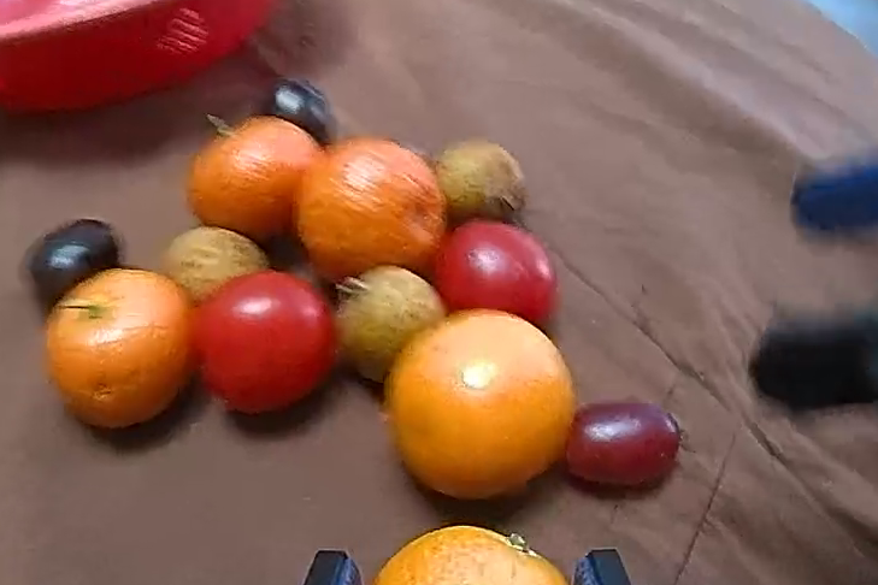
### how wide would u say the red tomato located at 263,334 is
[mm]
About 32 mm.

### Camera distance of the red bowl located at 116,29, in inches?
About 8 in.

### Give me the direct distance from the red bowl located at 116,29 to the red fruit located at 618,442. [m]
About 0.20 m.

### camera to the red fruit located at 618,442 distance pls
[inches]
About 6 in.

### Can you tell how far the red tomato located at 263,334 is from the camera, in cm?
About 16 cm.

